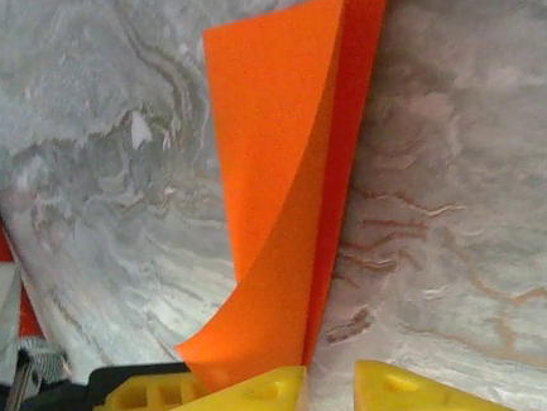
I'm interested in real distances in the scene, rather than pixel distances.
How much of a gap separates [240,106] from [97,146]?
14.3 centimetres

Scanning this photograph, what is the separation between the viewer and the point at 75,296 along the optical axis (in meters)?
0.367

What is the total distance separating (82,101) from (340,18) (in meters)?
0.215

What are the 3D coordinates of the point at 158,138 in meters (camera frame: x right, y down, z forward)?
(-0.052, -0.031, 0.234)

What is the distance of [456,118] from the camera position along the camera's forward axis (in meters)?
0.115

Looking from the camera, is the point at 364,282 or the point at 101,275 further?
the point at 101,275

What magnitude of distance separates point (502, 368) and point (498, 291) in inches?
0.77

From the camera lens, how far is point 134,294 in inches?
11.18

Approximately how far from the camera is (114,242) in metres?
0.295

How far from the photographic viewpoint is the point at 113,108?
0.268 m

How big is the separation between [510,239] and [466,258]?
1.3 cm

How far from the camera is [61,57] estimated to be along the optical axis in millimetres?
316

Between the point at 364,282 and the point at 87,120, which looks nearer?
the point at 364,282

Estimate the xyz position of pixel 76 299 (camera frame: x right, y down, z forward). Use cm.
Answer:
(-13.8, 6.6, 36.5)

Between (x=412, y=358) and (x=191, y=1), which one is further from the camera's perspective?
(x=191, y=1)

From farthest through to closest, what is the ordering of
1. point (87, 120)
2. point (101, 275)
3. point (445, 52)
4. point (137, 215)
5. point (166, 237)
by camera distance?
point (101, 275)
point (87, 120)
point (137, 215)
point (166, 237)
point (445, 52)

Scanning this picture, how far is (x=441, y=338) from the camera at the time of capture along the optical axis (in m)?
0.129

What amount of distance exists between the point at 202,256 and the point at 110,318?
0.131m

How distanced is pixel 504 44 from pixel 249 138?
3.72 inches

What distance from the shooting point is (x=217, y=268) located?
0.212 meters

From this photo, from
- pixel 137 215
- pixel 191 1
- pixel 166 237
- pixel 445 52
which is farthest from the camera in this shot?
pixel 137 215

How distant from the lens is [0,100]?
444 millimetres

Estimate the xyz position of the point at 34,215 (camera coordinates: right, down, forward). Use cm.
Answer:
(-18.9, 0.8, 41.5)
